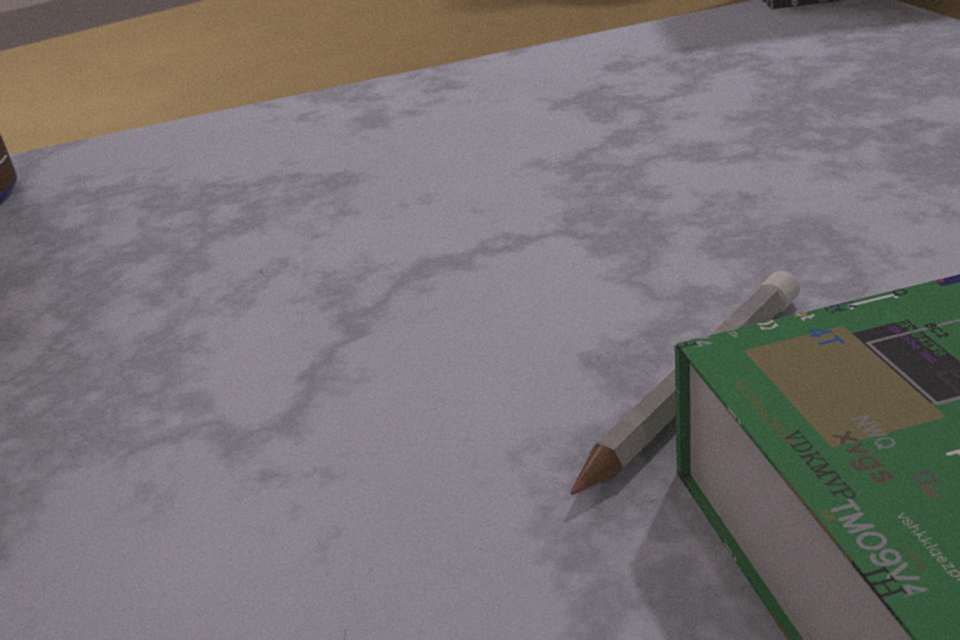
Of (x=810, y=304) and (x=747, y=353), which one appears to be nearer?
(x=747, y=353)

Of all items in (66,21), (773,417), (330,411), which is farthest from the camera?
(66,21)

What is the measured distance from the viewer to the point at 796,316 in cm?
18.6

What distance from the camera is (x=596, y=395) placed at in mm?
227

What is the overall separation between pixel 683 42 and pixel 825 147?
13.7 cm

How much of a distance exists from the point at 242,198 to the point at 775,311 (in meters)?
0.199

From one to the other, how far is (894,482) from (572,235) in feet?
0.534

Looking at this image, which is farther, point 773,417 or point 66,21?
point 66,21

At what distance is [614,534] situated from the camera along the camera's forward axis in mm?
188

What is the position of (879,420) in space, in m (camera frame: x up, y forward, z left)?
(-0.016, 0.157, -0.065)

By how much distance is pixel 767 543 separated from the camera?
0.167 meters

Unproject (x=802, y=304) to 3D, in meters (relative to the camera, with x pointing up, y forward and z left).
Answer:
(0.004, 0.249, -0.083)

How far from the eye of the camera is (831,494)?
145mm

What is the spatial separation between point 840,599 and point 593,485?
0.199ft

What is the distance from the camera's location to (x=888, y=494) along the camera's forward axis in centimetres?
14.3

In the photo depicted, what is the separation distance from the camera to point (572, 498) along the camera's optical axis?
0.198 m

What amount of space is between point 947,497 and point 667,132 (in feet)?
0.772

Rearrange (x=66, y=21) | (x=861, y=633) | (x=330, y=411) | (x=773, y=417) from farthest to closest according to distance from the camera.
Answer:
(x=66, y=21)
(x=330, y=411)
(x=773, y=417)
(x=861, y=633)

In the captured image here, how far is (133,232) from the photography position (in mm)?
337

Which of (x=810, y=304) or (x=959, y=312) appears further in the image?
(x=810, y=304)

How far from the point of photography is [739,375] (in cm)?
17.2

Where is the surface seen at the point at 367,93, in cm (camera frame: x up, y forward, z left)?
(10.2, 43.6, 5.1)
